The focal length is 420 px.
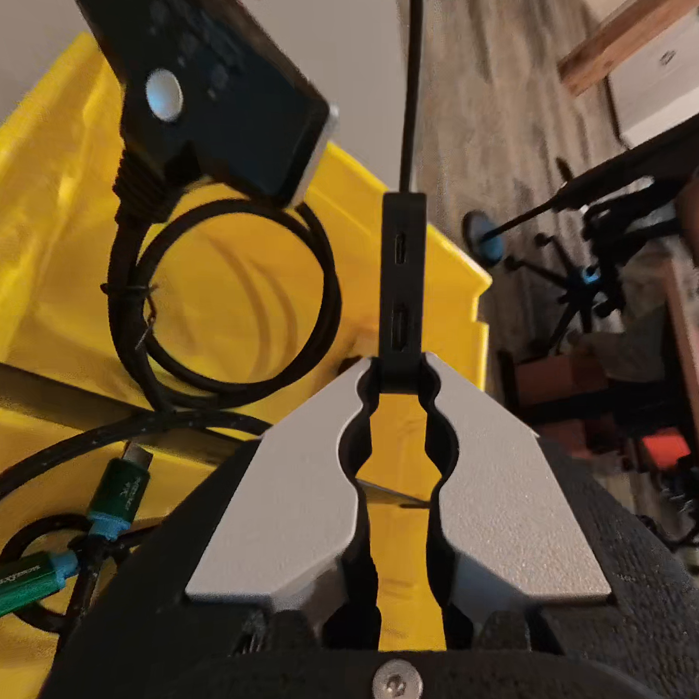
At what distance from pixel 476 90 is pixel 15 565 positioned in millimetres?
2492

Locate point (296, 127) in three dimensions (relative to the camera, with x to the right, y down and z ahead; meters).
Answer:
(-0.015, -0.070, 0.149)

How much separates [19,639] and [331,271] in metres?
0.215

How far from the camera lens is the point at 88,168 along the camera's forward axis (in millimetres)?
208

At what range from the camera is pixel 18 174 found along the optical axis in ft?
0.490

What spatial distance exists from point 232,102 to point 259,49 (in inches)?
0.69

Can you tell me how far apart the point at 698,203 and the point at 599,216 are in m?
0.444

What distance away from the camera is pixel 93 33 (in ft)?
0.543

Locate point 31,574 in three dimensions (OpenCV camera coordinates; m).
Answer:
(-0.117, 0.086, 0.166)

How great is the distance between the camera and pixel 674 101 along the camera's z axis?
10.357 ft

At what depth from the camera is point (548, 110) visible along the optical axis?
2.653 meters

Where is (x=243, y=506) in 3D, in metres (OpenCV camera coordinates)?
(-0.019, 0.030, 0.079)

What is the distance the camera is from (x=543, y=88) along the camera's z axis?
8.808ft

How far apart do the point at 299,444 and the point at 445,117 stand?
2105 millimetres

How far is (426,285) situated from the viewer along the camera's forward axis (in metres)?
0.277

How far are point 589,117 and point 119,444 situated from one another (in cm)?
391.1

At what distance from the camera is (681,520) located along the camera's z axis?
7.552ft

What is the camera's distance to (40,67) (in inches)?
10.14
